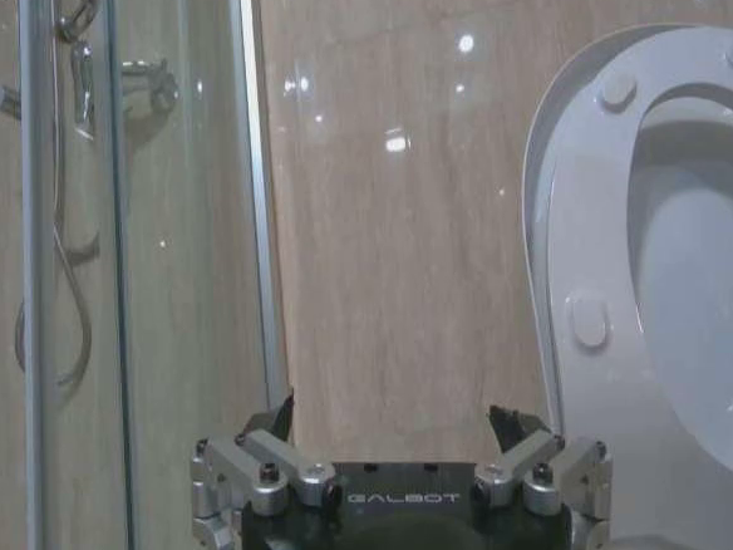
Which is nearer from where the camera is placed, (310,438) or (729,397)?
(729,397)

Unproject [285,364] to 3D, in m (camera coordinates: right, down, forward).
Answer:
(-0.144, 0.121, 0.731)

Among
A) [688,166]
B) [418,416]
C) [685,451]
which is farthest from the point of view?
[418,416]

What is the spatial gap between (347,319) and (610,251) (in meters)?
0.468

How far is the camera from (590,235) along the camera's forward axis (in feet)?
1.305

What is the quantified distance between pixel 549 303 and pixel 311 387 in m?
0.467

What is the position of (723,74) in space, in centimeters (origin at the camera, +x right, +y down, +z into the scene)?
(36.8, -15.5, 41.1)

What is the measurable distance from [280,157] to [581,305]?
24.02 inches

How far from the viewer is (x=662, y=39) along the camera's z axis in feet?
1.444

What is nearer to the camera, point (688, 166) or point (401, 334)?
point (688, 166)

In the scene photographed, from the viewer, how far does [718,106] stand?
1.392 ft

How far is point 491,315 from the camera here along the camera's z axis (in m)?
0.717

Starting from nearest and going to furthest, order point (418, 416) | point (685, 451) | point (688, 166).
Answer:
1. point (685, 451)
2. point (688, 166)
3. point (418, 416)

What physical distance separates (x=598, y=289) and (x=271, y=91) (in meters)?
0.690

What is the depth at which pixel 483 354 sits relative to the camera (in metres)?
0.710

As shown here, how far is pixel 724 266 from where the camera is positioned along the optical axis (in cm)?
43.1

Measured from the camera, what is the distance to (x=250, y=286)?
0.728 m

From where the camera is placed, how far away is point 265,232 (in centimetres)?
72.2

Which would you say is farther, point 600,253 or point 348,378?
point 348,378

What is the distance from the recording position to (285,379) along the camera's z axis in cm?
72.5

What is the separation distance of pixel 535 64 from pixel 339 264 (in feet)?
1.527

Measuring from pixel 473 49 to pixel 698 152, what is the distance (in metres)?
0.448

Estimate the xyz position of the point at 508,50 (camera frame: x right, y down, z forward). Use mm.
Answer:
(273, -321, 779)
